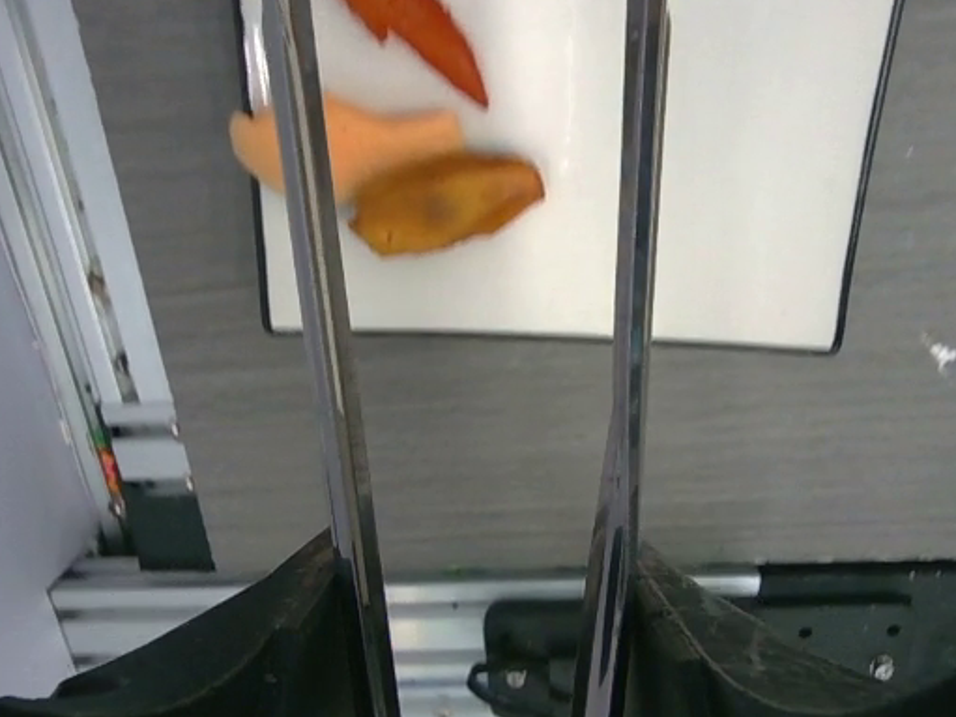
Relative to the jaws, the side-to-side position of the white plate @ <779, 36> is 96 mm to the right.
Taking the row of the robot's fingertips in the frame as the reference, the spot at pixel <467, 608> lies below it.
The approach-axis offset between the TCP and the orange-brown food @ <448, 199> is 157 mm.
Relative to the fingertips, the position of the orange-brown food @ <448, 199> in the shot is higher.
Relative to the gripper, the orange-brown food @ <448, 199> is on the left.
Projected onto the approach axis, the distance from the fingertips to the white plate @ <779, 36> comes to 185 mm.
